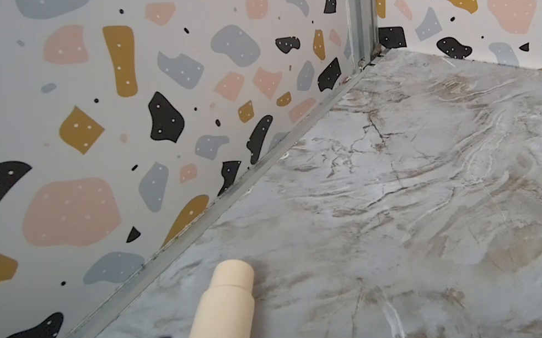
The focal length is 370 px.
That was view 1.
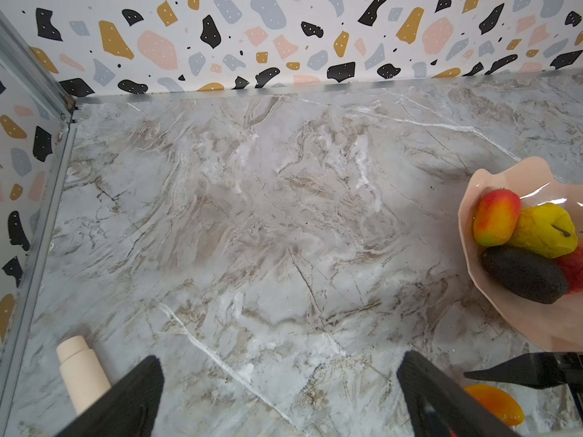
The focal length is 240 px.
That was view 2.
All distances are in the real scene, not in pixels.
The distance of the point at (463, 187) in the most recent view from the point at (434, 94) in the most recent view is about 20.0 cm.
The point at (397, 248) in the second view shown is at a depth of 35.6 cm.
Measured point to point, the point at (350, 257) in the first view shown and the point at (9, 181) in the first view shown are 21.2 cm apart.
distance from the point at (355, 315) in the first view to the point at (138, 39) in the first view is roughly 23.8 cm
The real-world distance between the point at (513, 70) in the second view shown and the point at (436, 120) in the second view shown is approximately 25.2 cm.
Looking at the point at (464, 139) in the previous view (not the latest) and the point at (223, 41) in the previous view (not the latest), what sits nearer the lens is the point at (464, 139) in the previous view (not the latest).
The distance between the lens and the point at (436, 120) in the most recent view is 47.0 cm.
